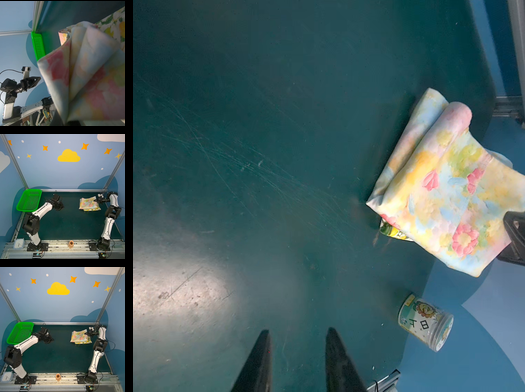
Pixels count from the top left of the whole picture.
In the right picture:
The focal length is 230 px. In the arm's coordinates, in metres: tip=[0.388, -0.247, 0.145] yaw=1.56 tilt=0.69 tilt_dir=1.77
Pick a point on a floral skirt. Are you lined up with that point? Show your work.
Floral skirt: at (449, 199)
Spot straight below the gripper: (196, 223)
Gap right in the image ≈ 0.337 m
Gap up in the image ≈ -0.032 m, ignoring height (the point only appears above the landing spot because of the viewpoint)
Image right, in the arm's axes = (cos(yaw), sin(yaw)) = (cos(1.56), sin(1.56)) = (0.011, 1.000)
Image up, in the arm's axes = (-sin(yaw), cos(yaw)) = (-1.000, 0.011)
Move = gap right × image right + gap up × image up = 0.337 × (0.011, 1.000) + (-0.032) × (-1.000, 0.011) = (0.036, 0.337) m
Goal = tip + move = (0.388, -0.247) + (0.036, 0.337) = (0.424, 0.090) m
Distance to move = √(0.036² + 0.337²) = 0.339 m
Lined up (within 0.02 m)? 0.339 ≥ 0.02, so no
